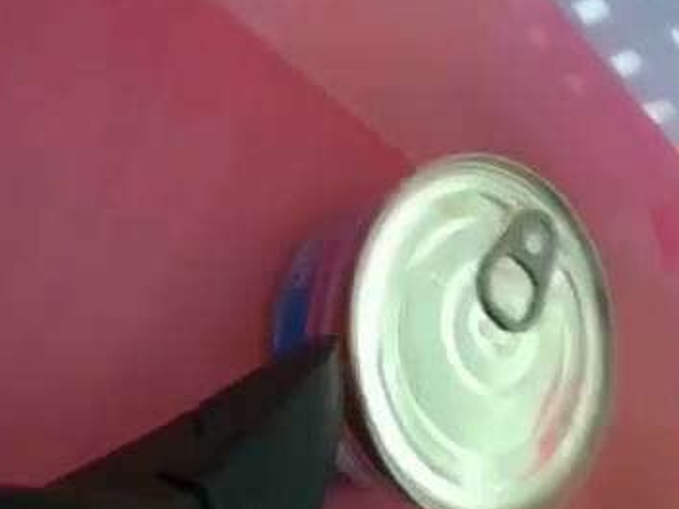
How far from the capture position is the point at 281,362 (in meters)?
0.095

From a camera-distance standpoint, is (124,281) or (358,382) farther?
(124,281)

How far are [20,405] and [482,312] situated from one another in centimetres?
9.1

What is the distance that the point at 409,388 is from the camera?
0.393ft

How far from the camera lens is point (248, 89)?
0.166 metres

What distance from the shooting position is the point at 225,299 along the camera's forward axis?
15.5cm

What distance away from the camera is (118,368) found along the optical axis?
140 millimetres

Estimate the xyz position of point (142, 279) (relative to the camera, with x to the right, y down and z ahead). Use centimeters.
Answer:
(-4.2, 0.5, 14.5)

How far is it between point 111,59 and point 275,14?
0.047 meters

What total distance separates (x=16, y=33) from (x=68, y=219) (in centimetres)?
3.9

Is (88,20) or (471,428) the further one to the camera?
(88,20)

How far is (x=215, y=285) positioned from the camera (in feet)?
0.504

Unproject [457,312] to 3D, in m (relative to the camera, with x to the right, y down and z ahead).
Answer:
(0.025, 0.012, 0.128)

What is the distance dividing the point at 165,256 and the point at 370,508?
0.083 m

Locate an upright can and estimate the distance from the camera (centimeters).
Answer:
[476,364], 12.8 centimeters

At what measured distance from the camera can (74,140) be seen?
14.2 cm

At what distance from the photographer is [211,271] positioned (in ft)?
0.505

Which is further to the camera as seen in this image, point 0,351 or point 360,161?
point 360,161
